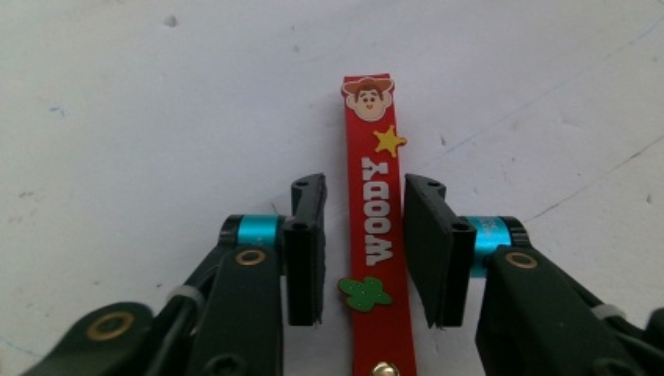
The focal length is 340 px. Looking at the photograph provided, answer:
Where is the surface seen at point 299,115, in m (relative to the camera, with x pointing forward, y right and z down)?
(0.128, -0.012, -0.027)

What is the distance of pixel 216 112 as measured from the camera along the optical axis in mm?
129

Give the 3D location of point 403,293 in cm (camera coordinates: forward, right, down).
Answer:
(9.7, 2.0, 3.0)

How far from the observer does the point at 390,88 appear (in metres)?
0.11

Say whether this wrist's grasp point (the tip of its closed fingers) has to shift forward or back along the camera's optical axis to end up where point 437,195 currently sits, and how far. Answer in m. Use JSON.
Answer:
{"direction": "back", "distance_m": 0.030}

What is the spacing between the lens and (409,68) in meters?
0.14

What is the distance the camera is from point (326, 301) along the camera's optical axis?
10.2 centimetres

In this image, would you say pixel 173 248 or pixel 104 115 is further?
pixel 104 115

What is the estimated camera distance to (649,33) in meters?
0.14

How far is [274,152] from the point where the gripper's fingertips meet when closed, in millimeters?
37

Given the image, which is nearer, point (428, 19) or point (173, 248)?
point (173, 248)

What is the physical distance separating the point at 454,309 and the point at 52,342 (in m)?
0.11

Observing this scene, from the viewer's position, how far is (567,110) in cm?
12.8

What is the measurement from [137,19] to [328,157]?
109mm

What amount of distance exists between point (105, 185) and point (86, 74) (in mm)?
53

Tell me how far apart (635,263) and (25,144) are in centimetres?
21.1

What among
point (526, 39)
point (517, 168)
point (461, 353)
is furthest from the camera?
point (526, 39)

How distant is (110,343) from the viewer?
50 millimetres

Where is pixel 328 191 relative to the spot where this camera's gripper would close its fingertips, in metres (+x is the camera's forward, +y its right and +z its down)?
(0.002, -0.011, -0.006)

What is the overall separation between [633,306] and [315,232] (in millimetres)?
102

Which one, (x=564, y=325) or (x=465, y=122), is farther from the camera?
(x=465, y=122)

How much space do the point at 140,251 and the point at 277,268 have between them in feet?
0.22

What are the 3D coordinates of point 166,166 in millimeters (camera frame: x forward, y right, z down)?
(119, -58, -8)

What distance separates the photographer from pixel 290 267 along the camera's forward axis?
71 mm

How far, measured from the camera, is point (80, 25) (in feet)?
0.48

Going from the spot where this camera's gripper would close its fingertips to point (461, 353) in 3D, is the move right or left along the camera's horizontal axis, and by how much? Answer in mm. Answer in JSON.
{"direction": "right", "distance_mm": 27}

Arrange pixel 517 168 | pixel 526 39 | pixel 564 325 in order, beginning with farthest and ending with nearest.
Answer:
1. pixel 526 39
2. pixel 517 168
3. pixel 564 325
